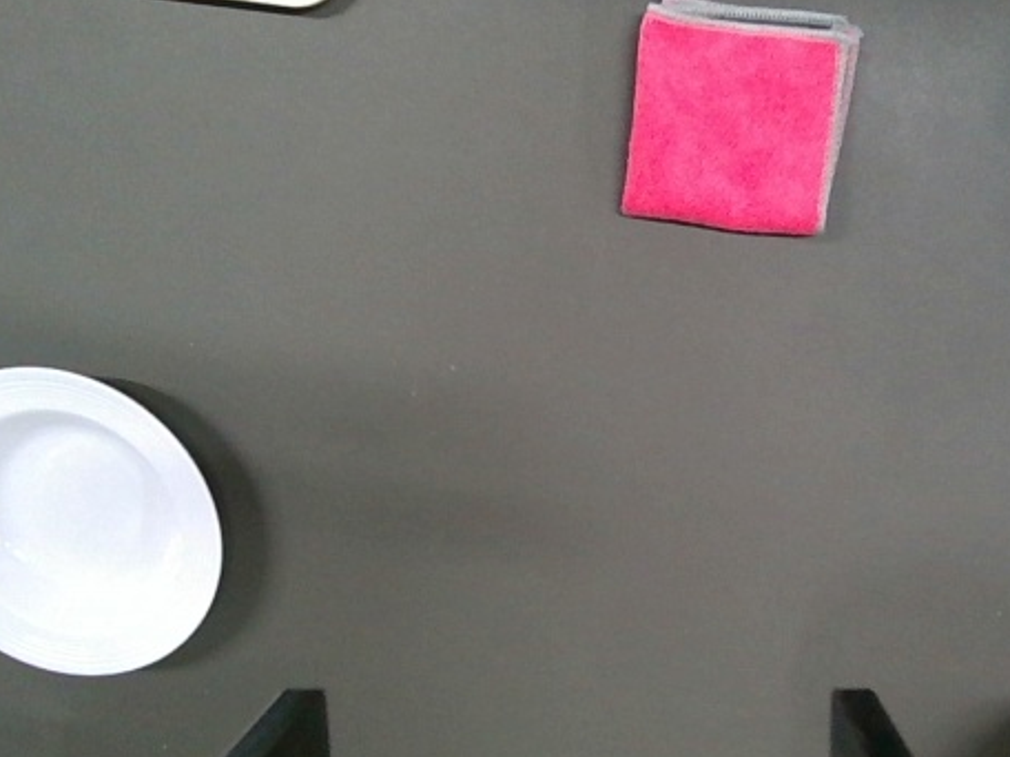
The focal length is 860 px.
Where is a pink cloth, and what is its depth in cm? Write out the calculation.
Position in the image: (743, 87)
Edge pixels: (726, 230), (753, 10)
Apparent size = √((753 − 726)² + (230 − 10)²) = 222 px
Real size ≈ 12.3 cm
Distance from the camera = focal length × real size / apparent size = 860 × 12.3 / 222 = 47.6 cm
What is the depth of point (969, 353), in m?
0.53
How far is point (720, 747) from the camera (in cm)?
61.4
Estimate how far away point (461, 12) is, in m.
0.50
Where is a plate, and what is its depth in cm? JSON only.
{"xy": [60, 512], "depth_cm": 59.0}
